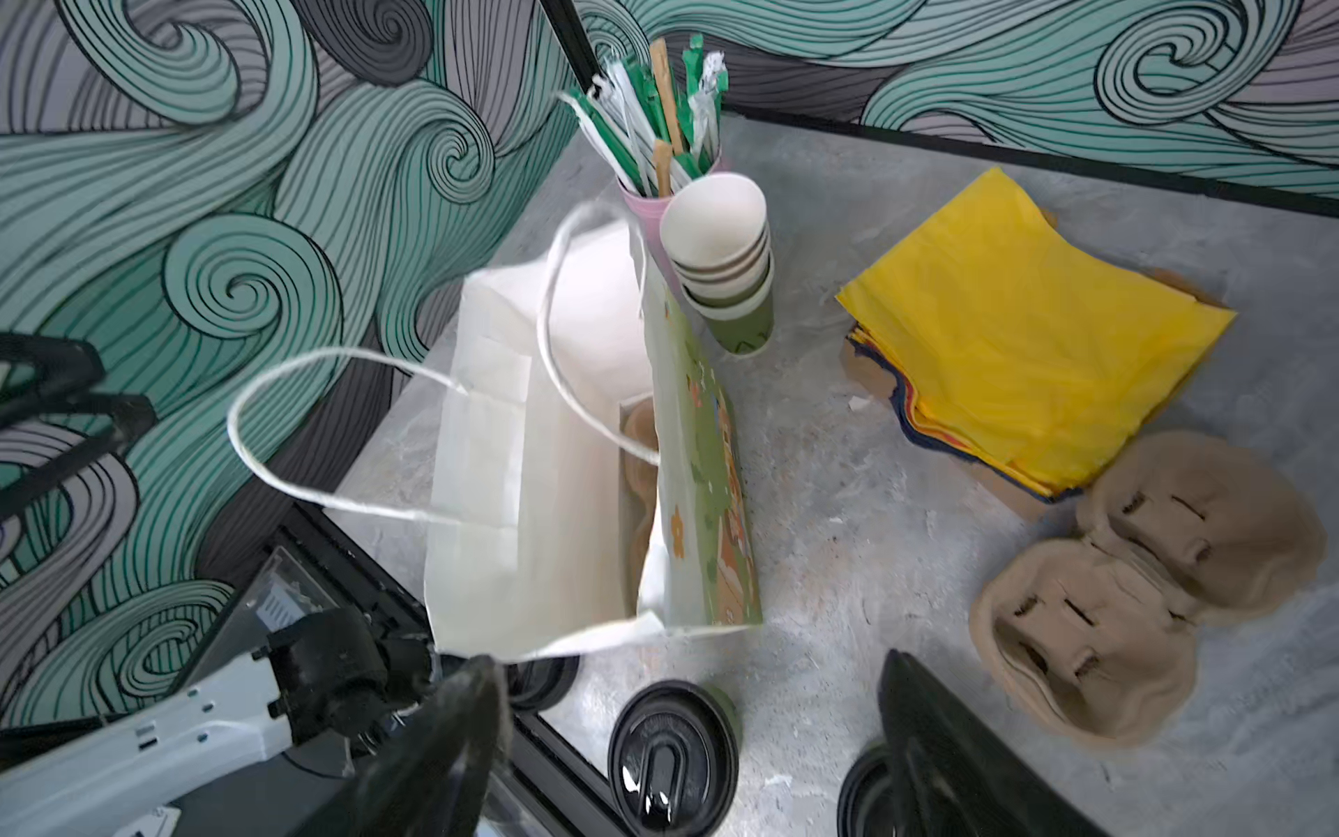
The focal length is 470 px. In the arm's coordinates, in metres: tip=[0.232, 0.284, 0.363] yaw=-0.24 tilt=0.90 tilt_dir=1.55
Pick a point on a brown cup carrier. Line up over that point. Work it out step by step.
Brown cup carrier: pixel (1201, 545)
Where the gripper would land: (793, 645)
Gap right in the picture ~ 0.289 m
Gap up in the picture ~ 0.063 m
Picture right, in the arm's axes = (cos(yaw), sin(yaw)) = (cos(-0.24), sin(-0.24)) = (0.971, -0.238)
Picture up, in the arm's axes = (-sin(yaw), cos(yaw)) = (0.238, 0.971)
Move = gap right * picture right + gap up * picture up = 0.289 * (0.971, -0.238) + 0.063 * (0.238, 0.971) = (0.296, -0.008) m
Target = tip + move = (0.232, 0.284) + (0.296, -0.008) = (0.528, 0.276) m
Length of the move = sqrt(0.296**2 + (-0.008)**2) = 0.296 m
Lined up already (within 0.02 m)? 0.296 >= 0.02, so no
